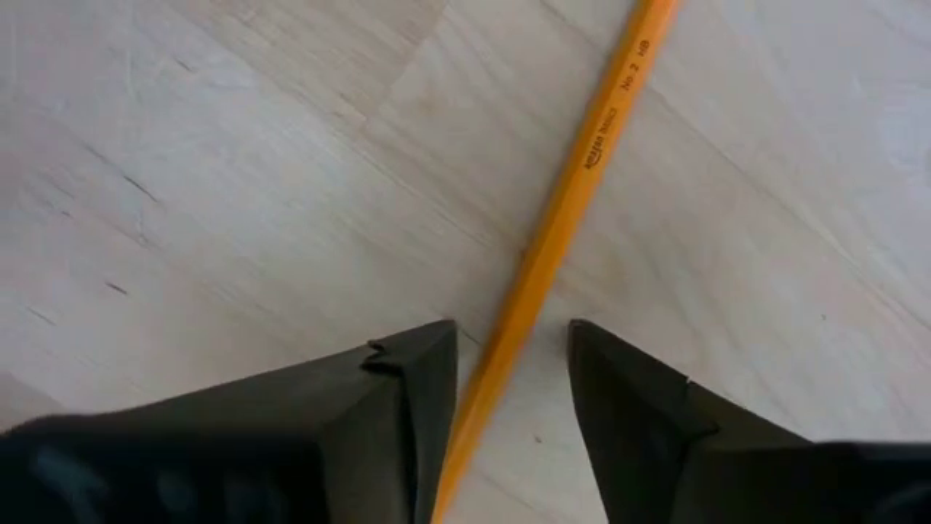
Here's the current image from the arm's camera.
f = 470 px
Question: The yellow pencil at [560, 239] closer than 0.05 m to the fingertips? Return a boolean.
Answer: true

